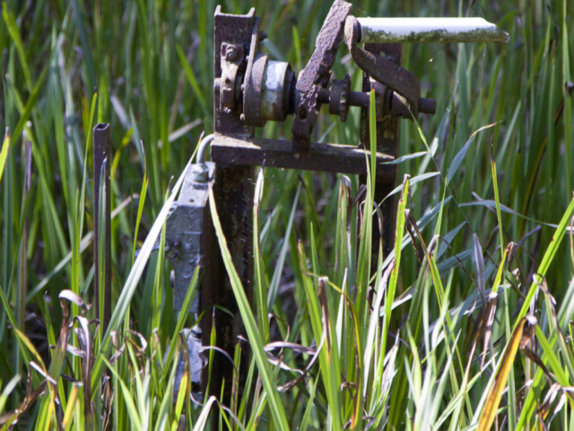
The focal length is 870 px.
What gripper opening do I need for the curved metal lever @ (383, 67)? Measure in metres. 0.04
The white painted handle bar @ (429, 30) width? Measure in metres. 0.04
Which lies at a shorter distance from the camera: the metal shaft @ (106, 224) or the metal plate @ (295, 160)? metal shaft
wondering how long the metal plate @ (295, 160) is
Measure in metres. 0.35
